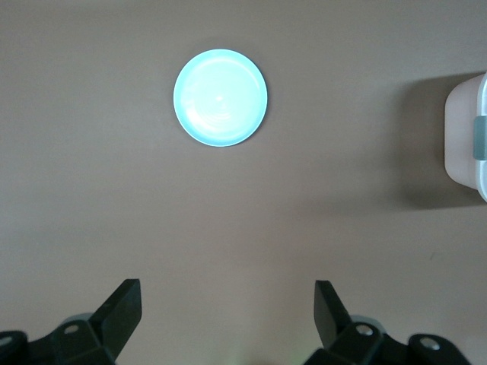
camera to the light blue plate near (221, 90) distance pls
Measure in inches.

It's roughly 23.0 in from the lens.

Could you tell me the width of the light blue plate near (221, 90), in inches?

Something like 7.2 in.

